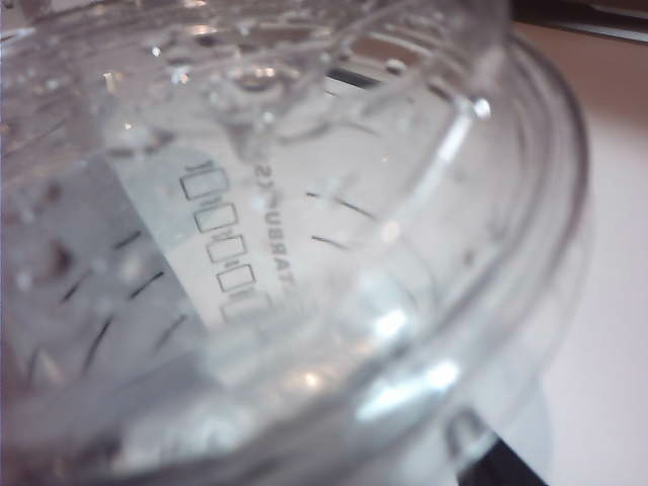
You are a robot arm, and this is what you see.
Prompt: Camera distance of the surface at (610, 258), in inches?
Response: About 7.0 in.

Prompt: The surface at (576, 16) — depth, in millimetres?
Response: About 348 mm.

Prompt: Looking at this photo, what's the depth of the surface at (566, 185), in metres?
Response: About 0.214 m.

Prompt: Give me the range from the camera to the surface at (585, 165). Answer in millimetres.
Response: About 220 mm.

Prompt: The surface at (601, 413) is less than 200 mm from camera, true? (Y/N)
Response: Y.

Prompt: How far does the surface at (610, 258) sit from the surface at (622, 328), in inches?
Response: About 1.3 in.

